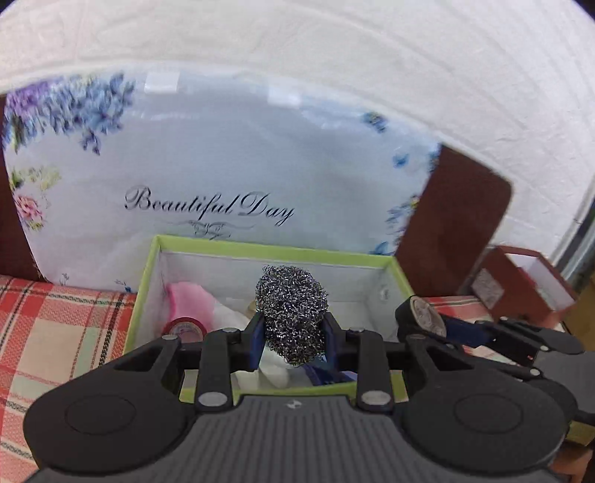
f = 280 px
Would the steel scrubber at <291, 314> go between two walls 2cm apart? Write 1 for yes and 0 for no.
Answer: 0
the depth at the green box at <146, 282> (centimeters)? Just the number.
Answer: 21.5
What distance is the dark red carton at <521, 282> from the camera at (centimeters)? Just the number.
Answer: 36.4
Say which is more distant from the camera: the steel scrubber at <291, 314> or the flowered bag at <222, 167>.
Answer: flowered bag
How far is the flowered bag at <222, 167> to the steel scrubber at <291, 314> (centimeters)? Just the number.
Answer: 15.8
